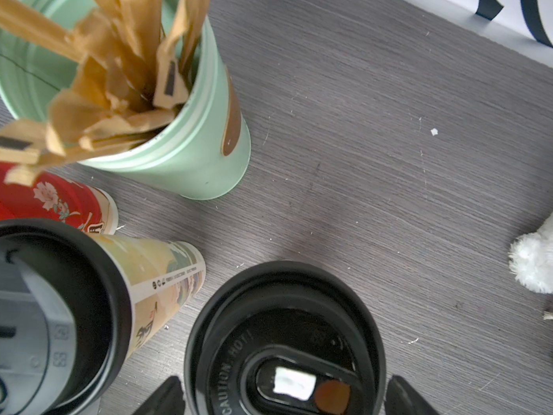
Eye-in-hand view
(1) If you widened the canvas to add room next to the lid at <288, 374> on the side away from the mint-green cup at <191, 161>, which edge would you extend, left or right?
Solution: right
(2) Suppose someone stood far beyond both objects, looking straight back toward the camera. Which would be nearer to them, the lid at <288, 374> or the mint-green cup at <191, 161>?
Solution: the mint-green cup
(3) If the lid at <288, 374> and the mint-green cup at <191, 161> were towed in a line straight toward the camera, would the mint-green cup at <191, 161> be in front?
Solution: no
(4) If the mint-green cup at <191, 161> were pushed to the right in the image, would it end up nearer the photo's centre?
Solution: yes
